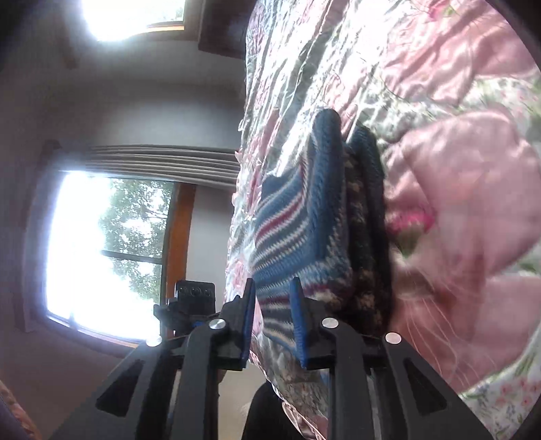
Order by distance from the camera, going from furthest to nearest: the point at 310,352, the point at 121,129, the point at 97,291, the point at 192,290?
the point at 121,129 > the point at 97,291 > the point at 192,290 > the point at 310,352

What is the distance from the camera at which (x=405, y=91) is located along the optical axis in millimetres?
129

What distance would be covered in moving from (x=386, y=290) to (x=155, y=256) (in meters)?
1.66

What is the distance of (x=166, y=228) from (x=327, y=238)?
5.294 ft

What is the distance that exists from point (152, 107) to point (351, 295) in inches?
86.54

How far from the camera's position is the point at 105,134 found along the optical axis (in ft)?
4.55

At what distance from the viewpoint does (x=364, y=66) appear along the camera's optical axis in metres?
0.19

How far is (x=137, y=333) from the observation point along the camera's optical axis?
50.57 inches

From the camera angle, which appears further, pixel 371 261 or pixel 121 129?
pixel 121 129

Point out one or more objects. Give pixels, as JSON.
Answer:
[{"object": "sweater", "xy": [305, 237]}, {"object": "window", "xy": [100, 254]}]

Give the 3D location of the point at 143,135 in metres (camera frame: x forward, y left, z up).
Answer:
(1.474, 1.098, 0.745)

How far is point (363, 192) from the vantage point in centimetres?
16.5

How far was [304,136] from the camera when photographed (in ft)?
1.26

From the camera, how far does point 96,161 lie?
4.089 feet

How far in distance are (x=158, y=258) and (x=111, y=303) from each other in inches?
24.78

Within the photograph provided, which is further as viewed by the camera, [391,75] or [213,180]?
[213,180]

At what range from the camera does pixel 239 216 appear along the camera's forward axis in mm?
869

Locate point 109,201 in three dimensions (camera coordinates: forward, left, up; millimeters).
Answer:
(1416, 1384, 175)
